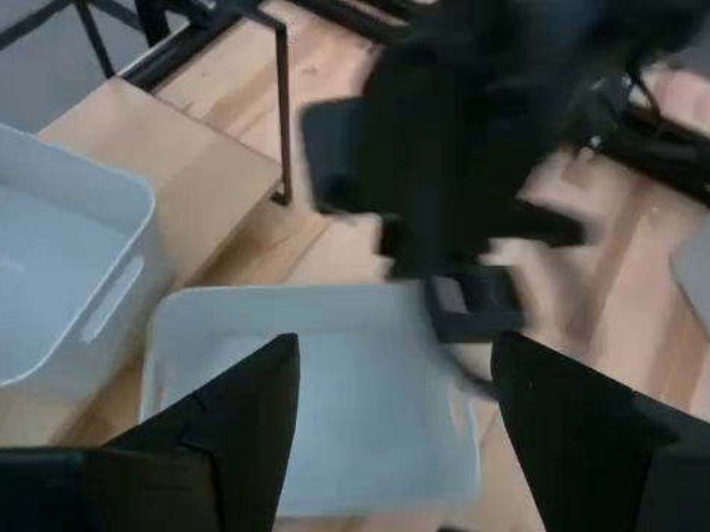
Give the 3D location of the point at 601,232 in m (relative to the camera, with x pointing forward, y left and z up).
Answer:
(0.462, -0.237, 0.032)

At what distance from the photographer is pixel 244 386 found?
0.076 m

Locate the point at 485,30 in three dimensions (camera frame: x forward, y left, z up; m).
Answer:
(0.118, -0.032, 0.058)

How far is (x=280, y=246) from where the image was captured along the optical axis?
0.427m

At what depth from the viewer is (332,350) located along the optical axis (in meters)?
0.386

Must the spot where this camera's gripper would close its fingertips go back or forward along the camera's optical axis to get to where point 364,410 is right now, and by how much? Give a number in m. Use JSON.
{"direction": "forward", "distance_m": 0.256}

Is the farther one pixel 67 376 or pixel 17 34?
pixel 17 34

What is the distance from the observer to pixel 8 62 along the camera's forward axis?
163.6cm

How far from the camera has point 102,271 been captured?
35.4cm

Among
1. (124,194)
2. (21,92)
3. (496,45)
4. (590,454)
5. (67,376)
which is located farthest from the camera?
(21,92)

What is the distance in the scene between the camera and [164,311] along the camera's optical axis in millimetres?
348

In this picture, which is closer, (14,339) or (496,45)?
(496,45)

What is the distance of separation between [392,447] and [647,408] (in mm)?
308

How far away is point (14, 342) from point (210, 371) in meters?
0.135

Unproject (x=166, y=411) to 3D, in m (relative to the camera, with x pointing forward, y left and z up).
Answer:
(0.068, 0.027, -0.021)

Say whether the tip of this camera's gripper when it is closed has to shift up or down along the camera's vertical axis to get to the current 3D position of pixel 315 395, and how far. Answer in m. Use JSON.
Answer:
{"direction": "down", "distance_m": 0.080}

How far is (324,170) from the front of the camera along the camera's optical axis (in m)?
0.200

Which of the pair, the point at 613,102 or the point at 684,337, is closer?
the point at 684,337

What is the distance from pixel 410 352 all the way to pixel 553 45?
0.987 feet

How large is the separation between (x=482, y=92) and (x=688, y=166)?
1.529 feet

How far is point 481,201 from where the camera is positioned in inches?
5.71

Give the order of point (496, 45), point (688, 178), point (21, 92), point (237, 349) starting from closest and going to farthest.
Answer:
point (496, 45) < point (237, 349) < point (688, 178) < point (21, 92)

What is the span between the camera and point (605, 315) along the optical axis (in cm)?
41.9

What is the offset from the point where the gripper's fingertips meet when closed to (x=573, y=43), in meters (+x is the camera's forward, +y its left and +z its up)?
(0.008, -0.044, 0.075)

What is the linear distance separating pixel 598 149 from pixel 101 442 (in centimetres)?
53.5

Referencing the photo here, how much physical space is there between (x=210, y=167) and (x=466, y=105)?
0.317m

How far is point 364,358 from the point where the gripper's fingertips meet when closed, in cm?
28.1
